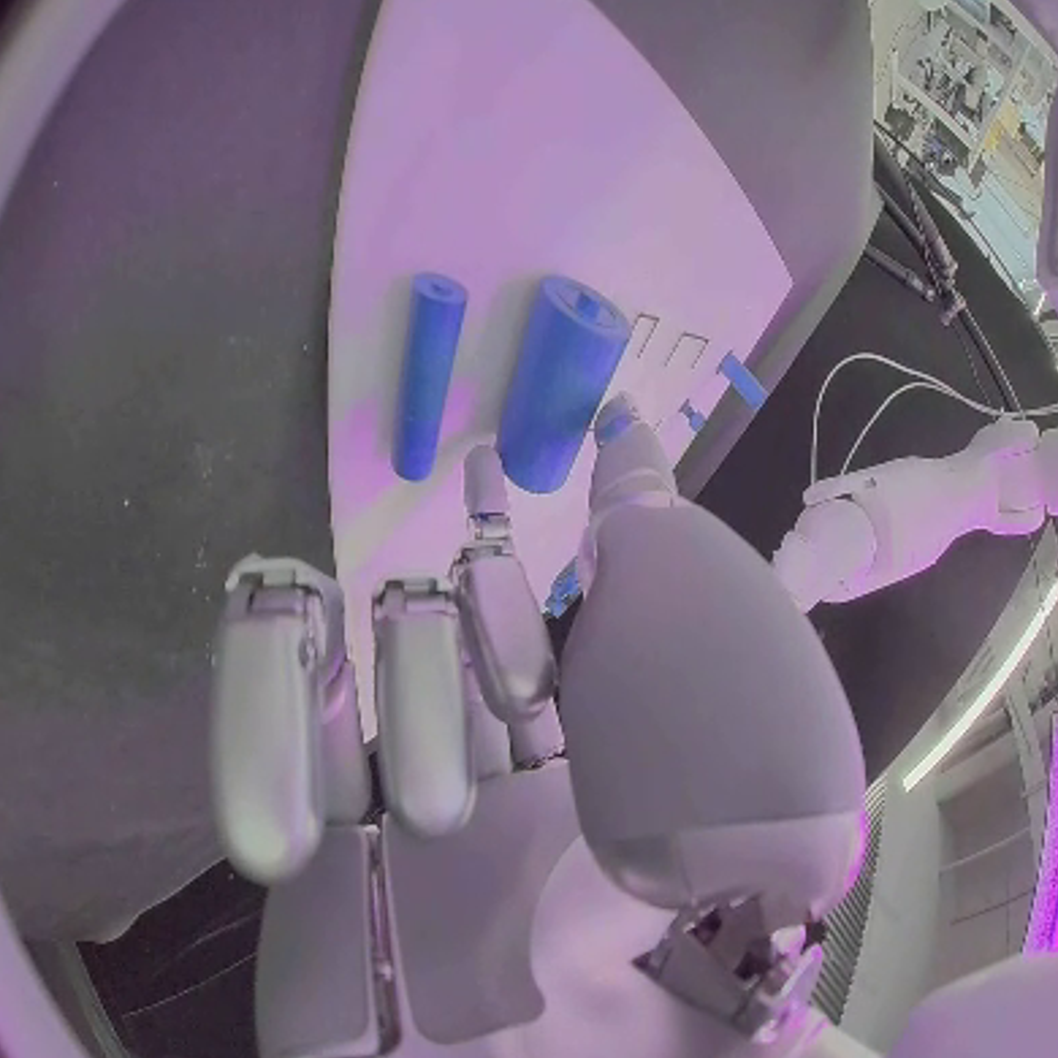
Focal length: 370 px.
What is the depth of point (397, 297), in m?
0.080
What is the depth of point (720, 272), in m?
0.185
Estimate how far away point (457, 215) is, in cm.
7.5
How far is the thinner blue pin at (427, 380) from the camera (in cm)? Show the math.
Physical size ≈ 5.0 cm
Opposite edges: (416, 481), (440, 277)
Size in the image = √((440 − 416)² + (481 − 277)²) = 205 px
Distance from the camera = focal length × physical size ÷ size in the image = 370 × 5.0 ÷ 205 = 9.0 cm
